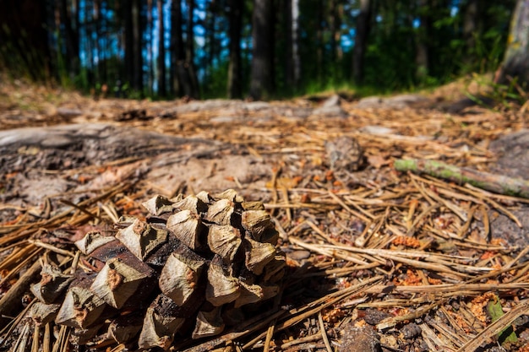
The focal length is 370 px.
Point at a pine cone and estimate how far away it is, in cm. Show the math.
Position in the image: (166, 273)
Opposite edges: (32, 316), (275, 238)
Size in pixels = √((275 - 32)² + (316 - 238)²) = 255 px
True size ≈ 5.0 cm
Depth = focal length · true size / size in pixels = 370 · 5.0 / 255 = 7.3 cm
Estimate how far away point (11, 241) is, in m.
0.100
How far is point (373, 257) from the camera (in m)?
0.096
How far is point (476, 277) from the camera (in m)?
0.087
